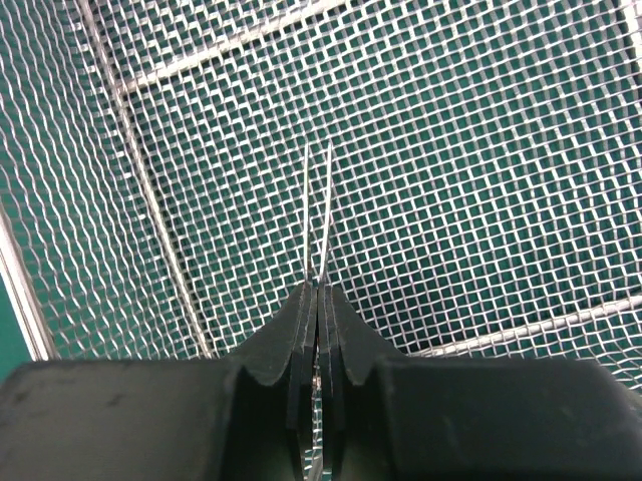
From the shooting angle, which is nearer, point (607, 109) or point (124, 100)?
point (607, 109)

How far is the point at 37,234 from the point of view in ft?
0.444

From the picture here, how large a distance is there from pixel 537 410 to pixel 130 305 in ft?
0.549

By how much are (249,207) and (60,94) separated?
9.1cm

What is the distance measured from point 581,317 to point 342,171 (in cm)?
11.5

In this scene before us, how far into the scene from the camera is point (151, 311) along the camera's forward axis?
0.176 m

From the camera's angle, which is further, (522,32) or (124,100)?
(124,100)

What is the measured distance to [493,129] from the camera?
0.519 ft

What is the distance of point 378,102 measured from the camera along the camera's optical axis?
164 mm

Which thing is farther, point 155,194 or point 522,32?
point 155,194

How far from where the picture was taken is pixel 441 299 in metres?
0.169

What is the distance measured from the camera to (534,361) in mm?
32

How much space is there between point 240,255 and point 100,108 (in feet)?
0.306

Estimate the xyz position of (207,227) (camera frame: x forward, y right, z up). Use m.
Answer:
(0.181, -0.051, 0.005)

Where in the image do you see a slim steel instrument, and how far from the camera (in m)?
[318,205], 0.172 m

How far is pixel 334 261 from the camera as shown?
0.174 meters

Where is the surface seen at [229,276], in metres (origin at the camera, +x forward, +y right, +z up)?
(0.182, -0.041, -0.017)

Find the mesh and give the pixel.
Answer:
(482, 150)

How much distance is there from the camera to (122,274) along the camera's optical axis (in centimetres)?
16.6
